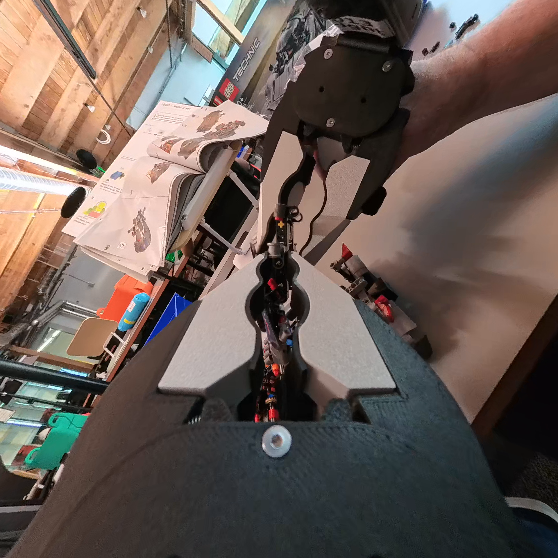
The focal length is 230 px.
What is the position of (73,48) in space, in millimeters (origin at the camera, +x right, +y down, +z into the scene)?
(-2745, -3079, 3129)

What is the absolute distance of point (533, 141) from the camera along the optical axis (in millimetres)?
187

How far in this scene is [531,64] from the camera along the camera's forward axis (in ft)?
0.512

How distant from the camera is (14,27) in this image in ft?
9.223

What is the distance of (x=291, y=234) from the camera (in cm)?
15.9

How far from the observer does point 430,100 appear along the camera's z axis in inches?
6.53

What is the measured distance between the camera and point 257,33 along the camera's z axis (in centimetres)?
59.7

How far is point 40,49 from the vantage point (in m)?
3.119

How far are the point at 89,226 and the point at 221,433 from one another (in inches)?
24.07

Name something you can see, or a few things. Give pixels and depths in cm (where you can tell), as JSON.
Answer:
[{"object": "model", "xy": [377, 296]}, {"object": "open instruction booklet", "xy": [157, 181], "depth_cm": 45.9}, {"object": "tabletop", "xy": [483, 196], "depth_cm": 19.9}, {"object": "bare forearm", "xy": [483, 60], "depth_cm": 16.1}]

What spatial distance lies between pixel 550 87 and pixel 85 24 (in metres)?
6.267

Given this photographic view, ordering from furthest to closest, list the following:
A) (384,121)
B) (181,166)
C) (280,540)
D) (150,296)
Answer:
(150,296)
(181,166)
(384,121)
(280,540)

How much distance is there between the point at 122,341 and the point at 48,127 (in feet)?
16.258

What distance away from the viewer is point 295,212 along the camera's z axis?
0.165 metres

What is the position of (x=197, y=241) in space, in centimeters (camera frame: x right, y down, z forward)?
(-61.0, -28.1, 175.9)

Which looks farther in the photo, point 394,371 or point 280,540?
point 394,371

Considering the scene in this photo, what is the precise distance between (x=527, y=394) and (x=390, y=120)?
0.181 metres

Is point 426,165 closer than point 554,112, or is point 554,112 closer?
point 554,112
